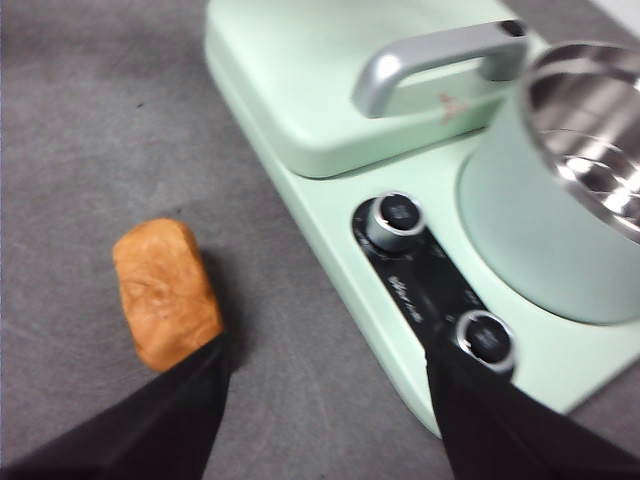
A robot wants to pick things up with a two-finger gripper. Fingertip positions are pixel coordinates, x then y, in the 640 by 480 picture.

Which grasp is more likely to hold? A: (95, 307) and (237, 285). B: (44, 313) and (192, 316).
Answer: A

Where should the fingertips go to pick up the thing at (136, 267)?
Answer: [[107, 317], [224, 281]]

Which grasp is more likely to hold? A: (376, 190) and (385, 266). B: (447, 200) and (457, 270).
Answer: A

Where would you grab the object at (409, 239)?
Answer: [[378, 188], [404, 272]]

